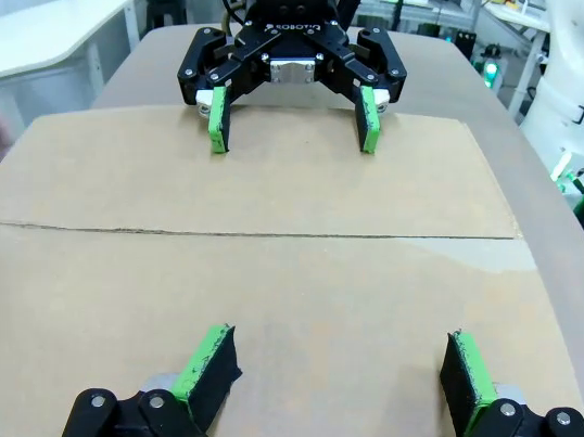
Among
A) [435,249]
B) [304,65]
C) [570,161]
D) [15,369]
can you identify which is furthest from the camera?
[570,161]

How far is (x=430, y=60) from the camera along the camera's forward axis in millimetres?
600

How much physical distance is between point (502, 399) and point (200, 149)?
0.701ft

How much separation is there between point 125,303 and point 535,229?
37.2 centimetres

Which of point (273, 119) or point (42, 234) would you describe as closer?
point (42, 234)

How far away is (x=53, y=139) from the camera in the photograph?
257 mm

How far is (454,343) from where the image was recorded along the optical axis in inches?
4.81

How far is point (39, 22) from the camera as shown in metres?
0.865

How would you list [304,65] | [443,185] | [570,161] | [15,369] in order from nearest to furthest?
[15,369] → [443,185] → [304,65] → [570,161]

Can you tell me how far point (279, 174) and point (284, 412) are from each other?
136 mm

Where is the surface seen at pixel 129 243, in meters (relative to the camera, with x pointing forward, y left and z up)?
(0.189, 0.082, -0.012)

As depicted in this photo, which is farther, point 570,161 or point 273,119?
point 570,161

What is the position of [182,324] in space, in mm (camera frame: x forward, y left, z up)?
(154, 45, -43)

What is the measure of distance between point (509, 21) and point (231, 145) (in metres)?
1.537

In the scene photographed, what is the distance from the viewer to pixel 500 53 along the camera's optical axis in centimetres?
169.1

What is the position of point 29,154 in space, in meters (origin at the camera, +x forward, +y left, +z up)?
(0.246, 0.195, 0.050)

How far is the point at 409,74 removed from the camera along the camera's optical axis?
554mm

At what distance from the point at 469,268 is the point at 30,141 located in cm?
31.4

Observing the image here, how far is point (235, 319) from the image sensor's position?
0.159m

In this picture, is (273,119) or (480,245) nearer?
(480,245)

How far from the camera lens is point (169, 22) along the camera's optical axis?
93.68 inches

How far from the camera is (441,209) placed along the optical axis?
0.209 m

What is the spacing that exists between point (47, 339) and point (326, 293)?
129 millimetres
